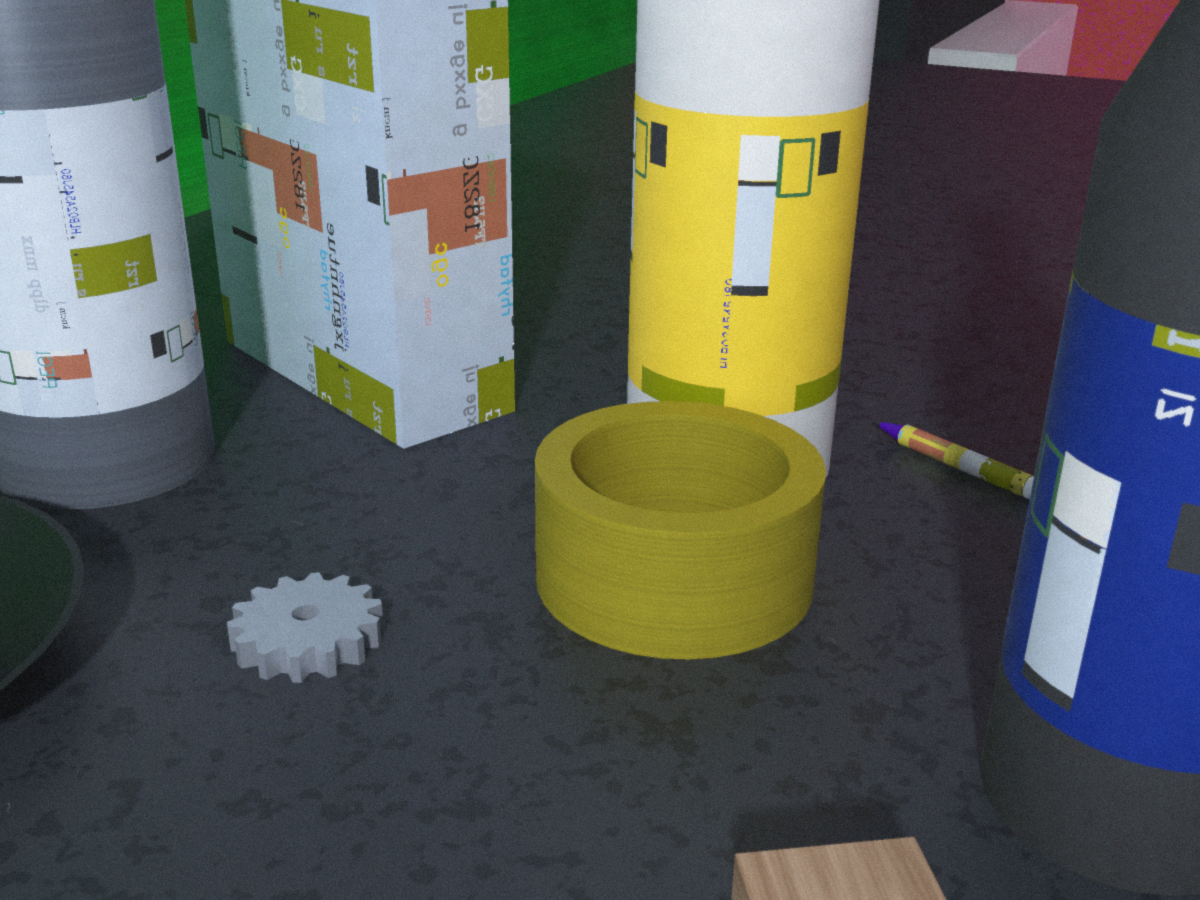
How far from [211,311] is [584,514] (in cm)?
37.9

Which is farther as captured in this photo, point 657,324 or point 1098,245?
point 657,324

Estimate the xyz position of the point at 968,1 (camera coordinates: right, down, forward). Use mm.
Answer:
(556, -676, 1890)

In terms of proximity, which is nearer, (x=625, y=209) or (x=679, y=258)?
(x=679, y=258)

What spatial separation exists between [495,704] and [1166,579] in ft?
0.649

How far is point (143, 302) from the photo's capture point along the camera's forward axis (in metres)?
0.476

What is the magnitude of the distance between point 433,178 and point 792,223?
0.150 meters

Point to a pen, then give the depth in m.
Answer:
(961, 458), 0.531 m

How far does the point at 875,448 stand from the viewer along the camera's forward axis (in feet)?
1.821

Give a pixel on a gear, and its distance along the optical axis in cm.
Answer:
(305, 627), 40.7 cm

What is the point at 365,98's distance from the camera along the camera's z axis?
48.9cm

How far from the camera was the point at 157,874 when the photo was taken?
1.062 ft

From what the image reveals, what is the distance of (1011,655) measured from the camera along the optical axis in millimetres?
335

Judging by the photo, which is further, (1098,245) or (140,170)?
(140,170)

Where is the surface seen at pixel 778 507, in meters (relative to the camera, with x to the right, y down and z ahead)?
(0.058, 0.019, 0.405)

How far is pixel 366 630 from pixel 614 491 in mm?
113

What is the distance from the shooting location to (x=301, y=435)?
1.833 feet

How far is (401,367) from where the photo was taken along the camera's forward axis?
0.531 metres

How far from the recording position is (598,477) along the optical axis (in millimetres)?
467
